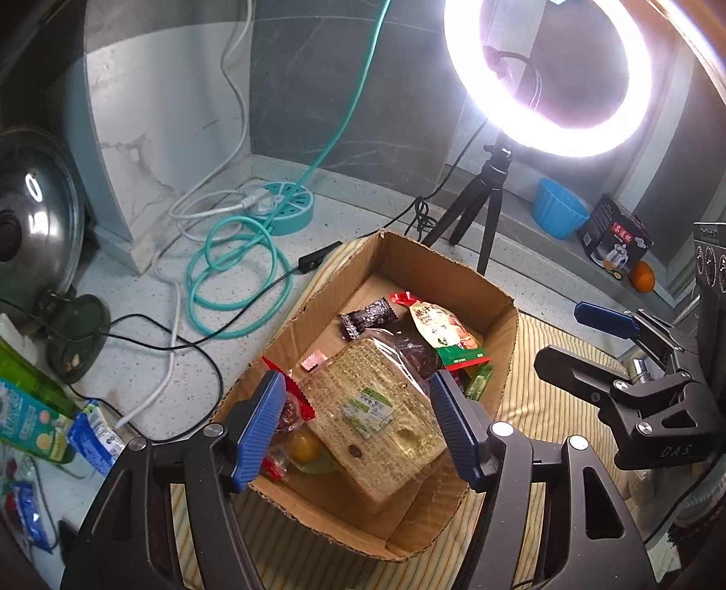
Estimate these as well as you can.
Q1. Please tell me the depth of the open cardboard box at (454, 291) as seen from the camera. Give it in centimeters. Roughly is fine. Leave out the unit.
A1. 29

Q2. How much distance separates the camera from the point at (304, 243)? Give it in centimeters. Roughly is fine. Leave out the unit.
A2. 40

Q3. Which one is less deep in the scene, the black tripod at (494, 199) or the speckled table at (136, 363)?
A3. speckled table

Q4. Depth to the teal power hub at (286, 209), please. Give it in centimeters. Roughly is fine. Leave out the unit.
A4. 39

